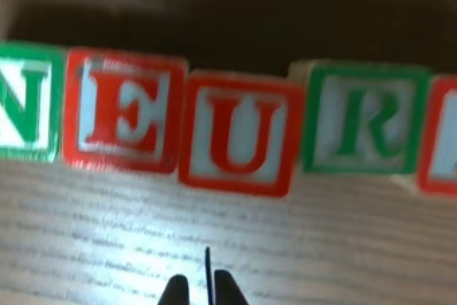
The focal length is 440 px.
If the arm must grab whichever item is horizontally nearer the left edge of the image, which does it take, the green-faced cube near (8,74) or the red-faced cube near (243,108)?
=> the green-faced cube
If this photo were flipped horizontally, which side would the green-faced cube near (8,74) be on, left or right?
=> right
